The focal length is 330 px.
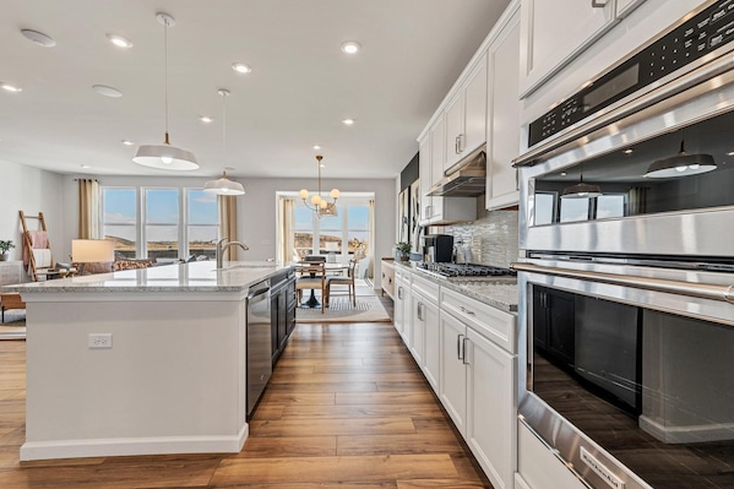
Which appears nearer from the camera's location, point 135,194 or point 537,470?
point 537,470

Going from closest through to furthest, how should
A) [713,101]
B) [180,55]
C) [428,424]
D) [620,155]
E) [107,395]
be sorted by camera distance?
[713,101] < [620,155] < [107,395] < [428,424] < [180,55]

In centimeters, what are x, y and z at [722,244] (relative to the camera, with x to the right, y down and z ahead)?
(64, 0, 61)

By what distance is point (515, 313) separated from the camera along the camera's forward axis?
4.19ft

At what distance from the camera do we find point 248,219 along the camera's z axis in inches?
299

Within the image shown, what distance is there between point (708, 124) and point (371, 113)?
11.8ft

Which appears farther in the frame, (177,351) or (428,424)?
(428,424)

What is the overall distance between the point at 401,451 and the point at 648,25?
80.1 inches

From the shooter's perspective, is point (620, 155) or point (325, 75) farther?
point (325, 75)

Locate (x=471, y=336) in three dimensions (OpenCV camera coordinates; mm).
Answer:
(527, 469, 1672)

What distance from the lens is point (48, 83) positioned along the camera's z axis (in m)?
3.15

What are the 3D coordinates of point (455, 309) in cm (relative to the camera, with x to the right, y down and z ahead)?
(51, 38, 192)

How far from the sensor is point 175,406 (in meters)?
1.77

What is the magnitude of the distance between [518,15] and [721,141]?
58.1 inches

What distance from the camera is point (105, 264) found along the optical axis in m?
5.81

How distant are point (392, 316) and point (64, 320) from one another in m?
3.90

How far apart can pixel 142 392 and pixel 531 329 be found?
197 cm

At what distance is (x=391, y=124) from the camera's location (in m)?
4.29

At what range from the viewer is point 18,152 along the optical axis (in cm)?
552

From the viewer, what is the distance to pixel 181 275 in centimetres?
233

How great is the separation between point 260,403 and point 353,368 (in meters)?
0.94

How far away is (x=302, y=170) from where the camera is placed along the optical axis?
22.9ft

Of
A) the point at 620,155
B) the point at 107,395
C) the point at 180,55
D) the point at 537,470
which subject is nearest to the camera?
the point at 620,155
